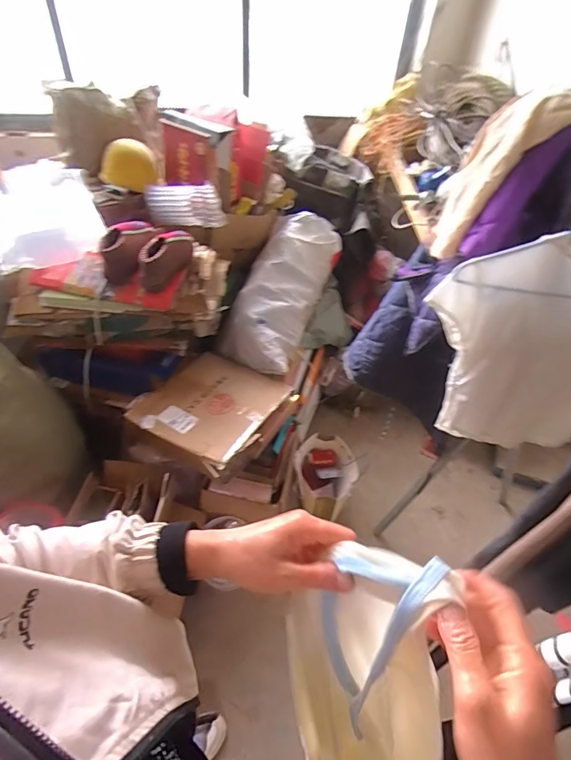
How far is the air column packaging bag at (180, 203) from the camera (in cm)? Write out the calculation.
Endpoints: (147, 207), (221, 205)
Physical size ≈ 28.3 cm
Size in pixels = sqrt((221 - 147)^2 + (207 - 205)^2) = 74 px
Focal length ≈ 410 px
Depth = focal length * physical size / size in pixels = 410 * 28.3 / 74 = 156.8 cm
